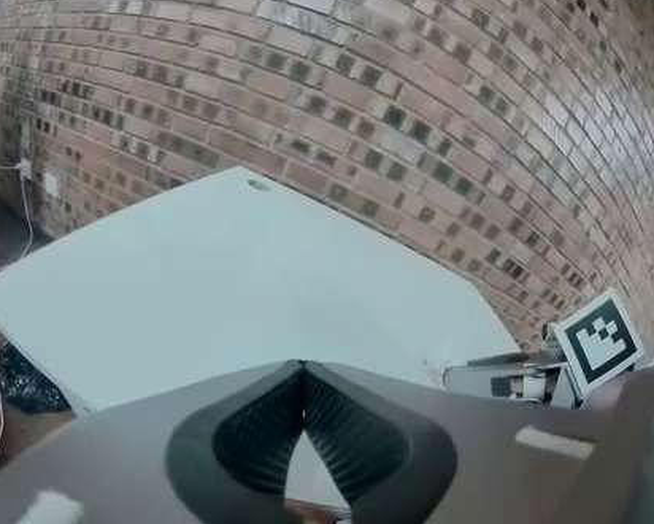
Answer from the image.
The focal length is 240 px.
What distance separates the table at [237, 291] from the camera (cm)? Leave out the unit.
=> 23.6
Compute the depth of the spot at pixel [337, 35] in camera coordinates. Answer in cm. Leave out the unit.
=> 43.1
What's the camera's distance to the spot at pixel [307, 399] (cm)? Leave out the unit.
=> 10.5
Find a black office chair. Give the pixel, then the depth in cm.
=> black office chair not found
